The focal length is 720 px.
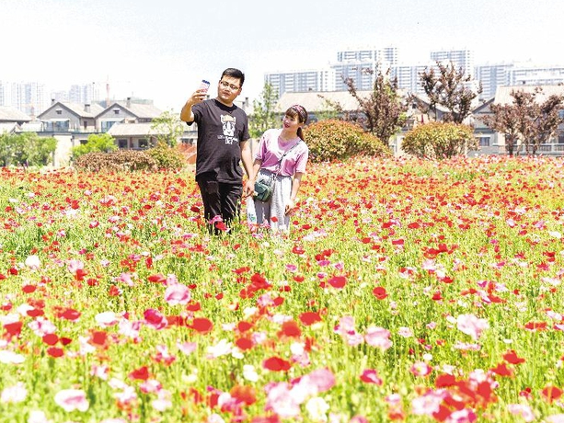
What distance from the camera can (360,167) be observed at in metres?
19.3

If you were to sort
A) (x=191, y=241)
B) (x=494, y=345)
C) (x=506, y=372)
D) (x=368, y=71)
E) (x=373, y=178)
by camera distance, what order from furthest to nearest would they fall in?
(x=368, y=71)
(x=373, y=178)
(x=191, y=241)
(x=494, y=345)
(x=506, y=372)

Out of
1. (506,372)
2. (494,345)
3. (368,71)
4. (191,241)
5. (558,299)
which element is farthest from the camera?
(368,71)

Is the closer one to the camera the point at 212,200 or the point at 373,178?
the point at 212,200

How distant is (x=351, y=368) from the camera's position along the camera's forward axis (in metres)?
3.08

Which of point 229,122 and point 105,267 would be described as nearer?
point 105,267

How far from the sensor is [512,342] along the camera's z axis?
4.09 meters

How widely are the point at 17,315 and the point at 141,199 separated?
7602mm

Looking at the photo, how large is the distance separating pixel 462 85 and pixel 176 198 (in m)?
36.1

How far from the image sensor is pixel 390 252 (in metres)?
6.61

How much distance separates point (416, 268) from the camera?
5488 millimetres

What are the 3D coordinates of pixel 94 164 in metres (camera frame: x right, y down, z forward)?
(-6.51, -1.65, 24.44)

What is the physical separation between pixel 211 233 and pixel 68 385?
13.8 ft

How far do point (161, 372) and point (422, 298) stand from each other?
2102 millimetres

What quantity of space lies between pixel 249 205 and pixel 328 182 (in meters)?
7.40

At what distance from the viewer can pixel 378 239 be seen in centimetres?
684

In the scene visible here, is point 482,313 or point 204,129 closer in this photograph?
point 482,313

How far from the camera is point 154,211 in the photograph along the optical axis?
30.6ft

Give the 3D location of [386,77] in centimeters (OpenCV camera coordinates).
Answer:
(618, -795, 4316)

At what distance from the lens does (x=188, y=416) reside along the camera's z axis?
2.83 meters

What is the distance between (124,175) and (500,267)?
39.8ft

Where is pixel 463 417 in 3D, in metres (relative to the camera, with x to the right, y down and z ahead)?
(0.57, 0.65, 2.32)

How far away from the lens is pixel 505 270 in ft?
19.3
